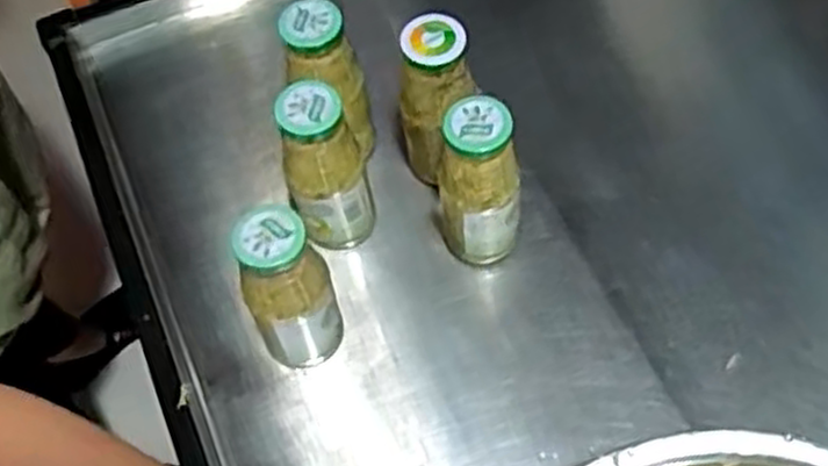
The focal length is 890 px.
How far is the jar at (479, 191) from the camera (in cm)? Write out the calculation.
Opposite edges: (479, 94), (479, 266)
Actual span ≈ 13.9 cm
Apparent span = 266 - 94 = 172 px
Depth = focal length × actual span / apparent span = 890 × 13.9 / 172 = 71.9 cm
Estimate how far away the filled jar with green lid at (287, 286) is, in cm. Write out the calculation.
Opposite edges: (250, 210), (322, 362)
Actual span ≈ 12.8 cm
Apparent span = √((322 - 250)² + (362 - 210)²) = 168 px
Depth = focal length × actual span / apparent span = 890 × 12.8 / 168 = 67.8 cm
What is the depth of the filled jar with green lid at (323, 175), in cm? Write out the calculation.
Opposite edges: (306, 79), (342, 249)
Actual span ≈ 14.3 cm
Apparent span = √((342 - 306)² + (249 - 79)²) = 174 px
Depth = focal length × actual span / apparent span = 890 × 14.3 / 174 = 73.1 cm
